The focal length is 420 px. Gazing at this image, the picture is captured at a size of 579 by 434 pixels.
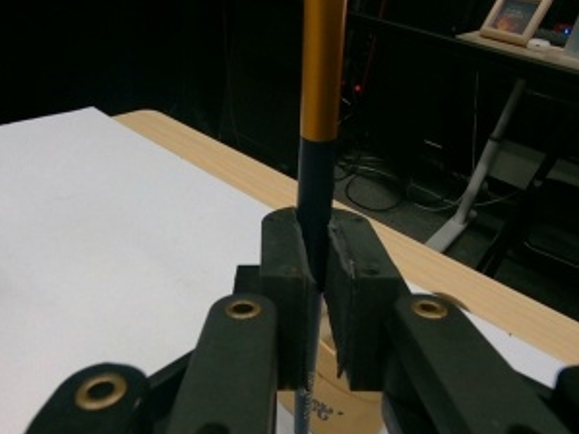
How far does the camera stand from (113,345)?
289 mm

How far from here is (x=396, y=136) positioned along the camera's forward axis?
1984 millimetres

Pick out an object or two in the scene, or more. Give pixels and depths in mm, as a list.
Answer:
- pen (322, 82): 84 mm
- cup (335, 417): 233 mm

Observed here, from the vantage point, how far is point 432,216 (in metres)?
1.811

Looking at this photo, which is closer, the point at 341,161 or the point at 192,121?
the point at 192,121

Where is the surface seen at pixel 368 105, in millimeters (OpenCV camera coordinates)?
(375, -528, 2011)

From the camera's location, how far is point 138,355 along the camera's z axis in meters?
0.285

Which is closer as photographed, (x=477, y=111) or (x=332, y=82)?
(x=332, y=82)

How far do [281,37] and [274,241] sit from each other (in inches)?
61.31

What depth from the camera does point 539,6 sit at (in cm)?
104.5

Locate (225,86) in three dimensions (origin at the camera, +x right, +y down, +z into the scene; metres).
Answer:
(-0.253, -0.516, 1.657)

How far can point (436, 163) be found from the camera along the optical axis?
191.6cm

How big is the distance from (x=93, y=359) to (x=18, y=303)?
0.082 m

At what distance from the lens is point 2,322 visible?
0.949 ft

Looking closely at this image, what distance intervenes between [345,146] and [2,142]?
1.727m

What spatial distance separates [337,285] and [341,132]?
1.998 metres

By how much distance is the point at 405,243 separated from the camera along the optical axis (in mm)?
477

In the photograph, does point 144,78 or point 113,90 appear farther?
point 144,78
